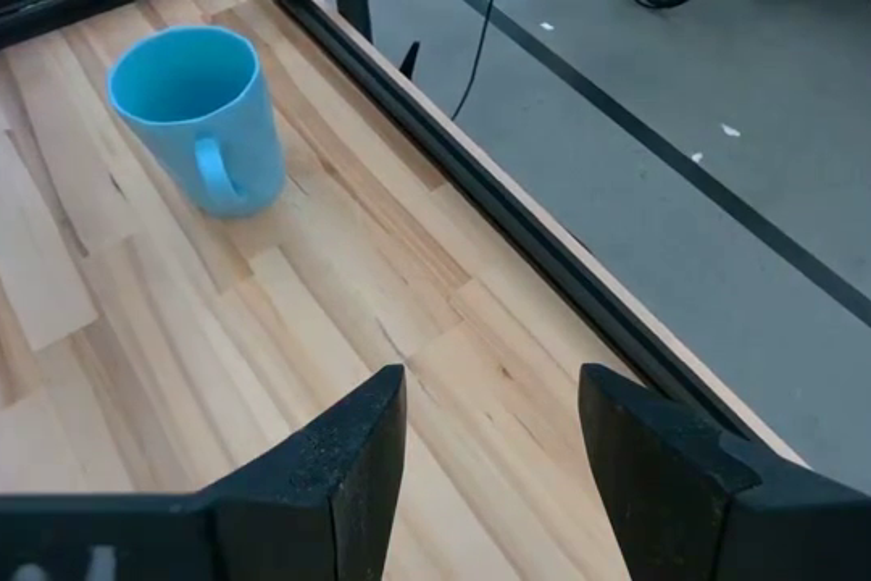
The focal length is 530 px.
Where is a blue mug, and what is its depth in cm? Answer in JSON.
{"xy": [189, 97], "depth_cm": 36.0}
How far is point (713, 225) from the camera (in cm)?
148.2
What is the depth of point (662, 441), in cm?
7.3
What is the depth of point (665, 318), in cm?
133.4
